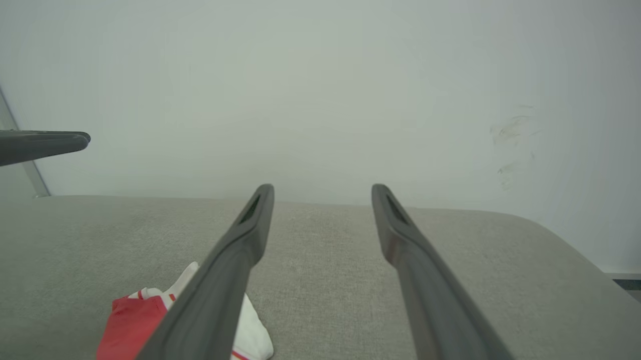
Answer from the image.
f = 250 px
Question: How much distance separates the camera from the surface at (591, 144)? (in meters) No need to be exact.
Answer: 0.54 m.

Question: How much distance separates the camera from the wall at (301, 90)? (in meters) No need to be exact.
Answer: 0.56 m.

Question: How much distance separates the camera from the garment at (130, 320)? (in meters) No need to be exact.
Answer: 0.22 m.

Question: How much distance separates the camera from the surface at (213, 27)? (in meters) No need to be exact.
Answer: 0.53 m.

